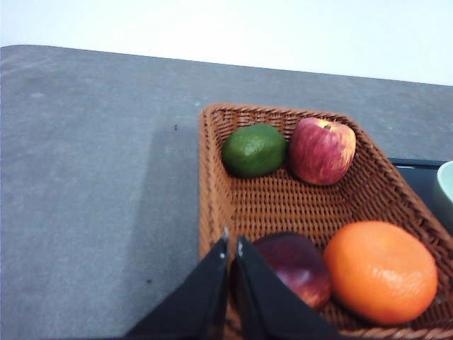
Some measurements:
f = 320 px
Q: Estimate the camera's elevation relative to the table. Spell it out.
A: two hundred thirty-six millimetres
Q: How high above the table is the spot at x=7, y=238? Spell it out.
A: zero millimetres
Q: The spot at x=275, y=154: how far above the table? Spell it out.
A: forty-eight millimetres
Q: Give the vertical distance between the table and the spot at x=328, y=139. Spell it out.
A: seventy-eight millimetres
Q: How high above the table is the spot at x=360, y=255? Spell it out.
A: sixty-six millimetres
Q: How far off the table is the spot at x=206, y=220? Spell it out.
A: sixty-three millimetres
